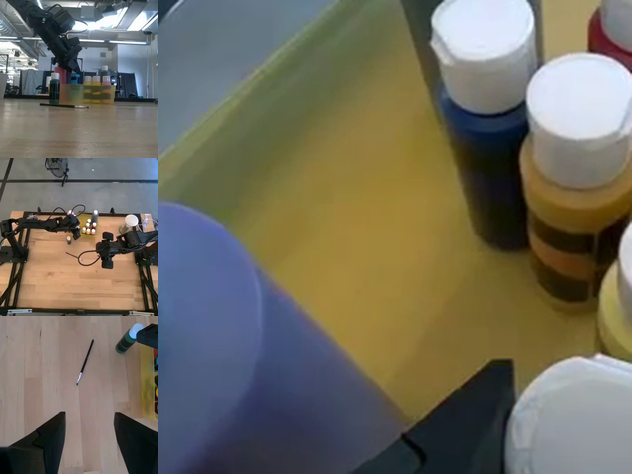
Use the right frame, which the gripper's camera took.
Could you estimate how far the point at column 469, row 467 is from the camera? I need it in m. 0.067 m
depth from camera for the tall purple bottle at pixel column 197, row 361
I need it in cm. 9.0 cm
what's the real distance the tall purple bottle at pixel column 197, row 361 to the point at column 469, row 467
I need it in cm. 4.2 cm
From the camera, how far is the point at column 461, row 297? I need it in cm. 23.5 cm
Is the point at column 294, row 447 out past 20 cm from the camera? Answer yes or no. no
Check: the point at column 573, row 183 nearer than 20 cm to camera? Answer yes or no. yes
